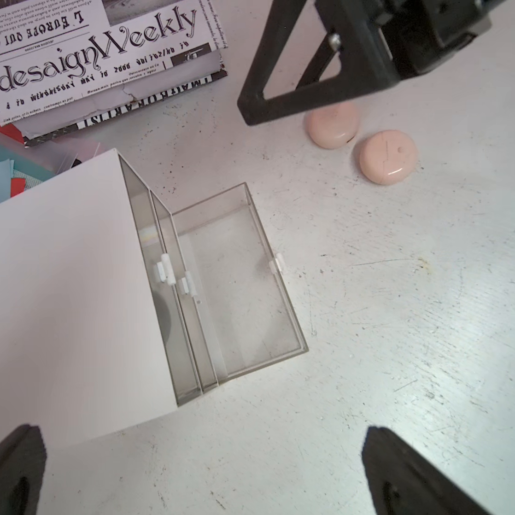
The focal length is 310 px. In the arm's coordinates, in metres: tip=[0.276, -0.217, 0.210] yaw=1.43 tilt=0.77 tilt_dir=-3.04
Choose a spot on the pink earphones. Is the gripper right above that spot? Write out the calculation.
Pink earphones: at (387, 156)
Where the gripper would land: (265, 390)
Gap right in the picture ≈ 0.122 m
Gap up in the picture ≈ 0.195 m
Picture right, in the arm's axes = (cos(yaw), sin(yaw)) = (cos(1.43), sin(1.43)) = (0.140, 0.990)
Picture up, in the arm's axes = (-sin(yaw), cos(yaw)) = (-0.990, 0.140)
Move = gap right × picture right + gap up × picture up = 0.122 × (0.140, 0.990) + 0.195 × (-0.990, 0.140) = (-0.176, 0.148) m
Target = tip + move = (0.276, -0.217) + (-0.176, 0.148) = (0.100, -0.069) m
Length of the move = √((-0.176)² + 0.148²) = 0.230 m
Lined up (within 0.02 m)? 0.230 ≥ 0.02, so no
